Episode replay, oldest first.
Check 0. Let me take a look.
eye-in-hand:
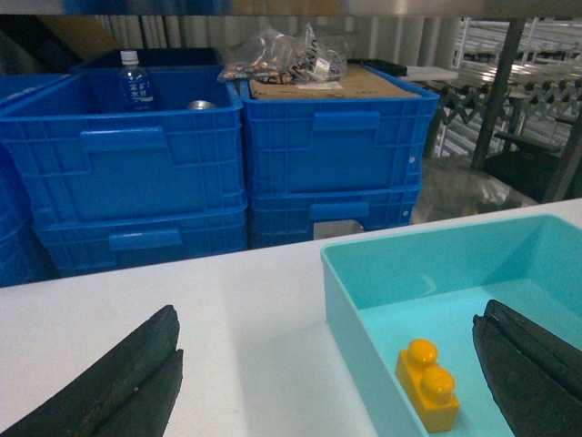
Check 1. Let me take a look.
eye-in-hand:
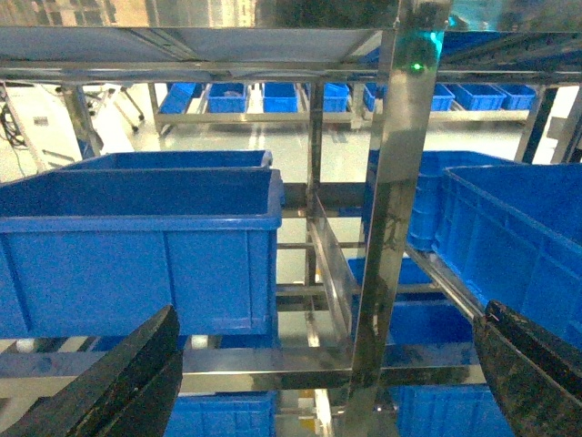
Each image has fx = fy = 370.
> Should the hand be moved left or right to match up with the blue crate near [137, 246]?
Left.
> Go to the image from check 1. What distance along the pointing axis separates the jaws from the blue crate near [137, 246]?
29.5cm.
